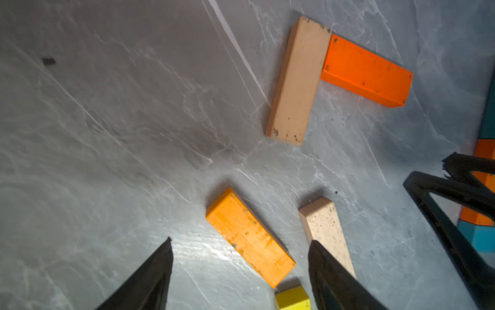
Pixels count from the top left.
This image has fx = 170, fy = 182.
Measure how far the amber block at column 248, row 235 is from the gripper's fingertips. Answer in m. 0.047 m, roughly.
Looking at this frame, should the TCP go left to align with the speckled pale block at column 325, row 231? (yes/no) No.
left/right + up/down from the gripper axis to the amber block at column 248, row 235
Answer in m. You'd move 0.005 m right and 0.031 m down.
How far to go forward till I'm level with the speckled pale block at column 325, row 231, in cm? Roughly 4.5 cm.
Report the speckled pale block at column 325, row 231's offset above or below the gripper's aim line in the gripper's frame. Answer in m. It's 0.039 m down in the gripper's frame.
